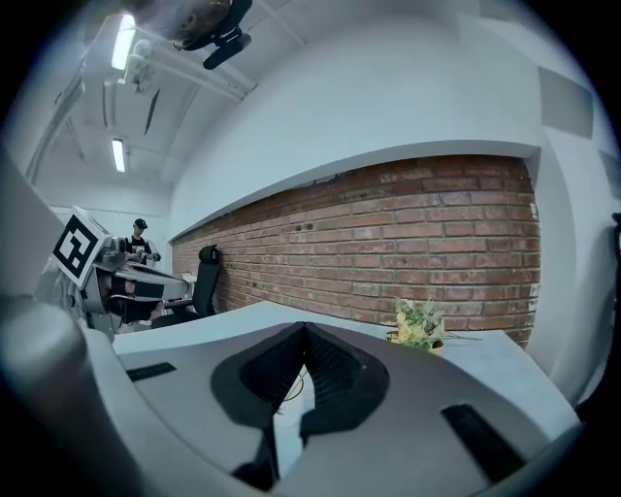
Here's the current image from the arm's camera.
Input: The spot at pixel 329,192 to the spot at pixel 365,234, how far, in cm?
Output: 27.4 centimetres
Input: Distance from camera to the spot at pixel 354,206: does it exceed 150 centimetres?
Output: No
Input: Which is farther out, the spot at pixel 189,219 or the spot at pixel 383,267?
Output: The spot at pixel 189,219
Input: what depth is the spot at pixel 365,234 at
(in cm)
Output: 59.4 centimetres
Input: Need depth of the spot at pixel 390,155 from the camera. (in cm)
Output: 45.6 centimetres
